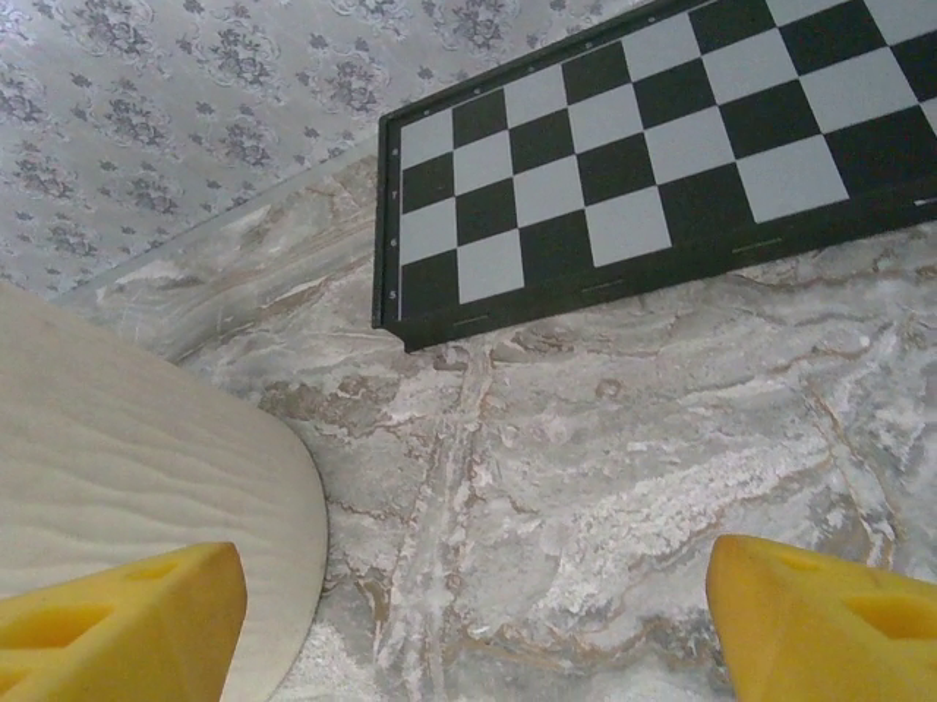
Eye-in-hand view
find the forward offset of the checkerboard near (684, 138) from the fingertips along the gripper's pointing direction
25.9cm.
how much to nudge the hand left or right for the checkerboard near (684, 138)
11.6cm right.
